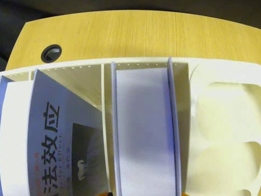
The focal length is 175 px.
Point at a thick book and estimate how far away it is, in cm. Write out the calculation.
Position in the image: (146, 163)
Endpoints: (114, 169), (180, 165)
Apparent size = √((180 − 114)² + (169 − 165)²) = 66 px
Actual size ≈ 4.0 cm
Distance from the camera = focal length × actual size / apparent size = 175 × 4.0 / 66 = 10.6 cm
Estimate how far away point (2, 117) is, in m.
0.093
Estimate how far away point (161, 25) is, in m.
0.342
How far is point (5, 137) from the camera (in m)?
0.090
